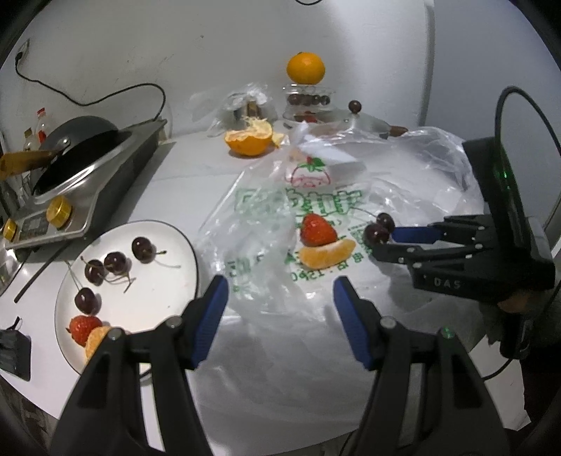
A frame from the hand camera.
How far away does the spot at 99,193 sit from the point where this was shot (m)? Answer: 0.194
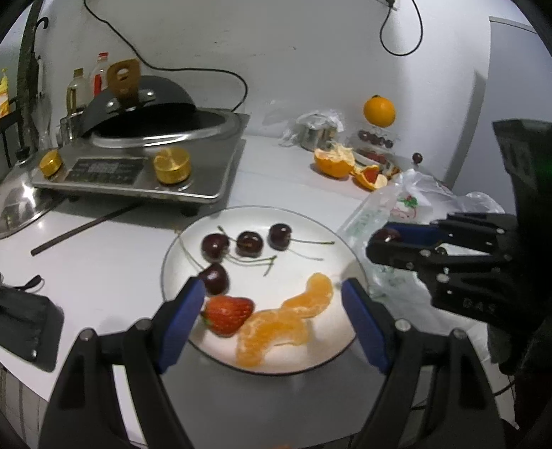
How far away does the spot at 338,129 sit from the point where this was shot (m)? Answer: 0.527
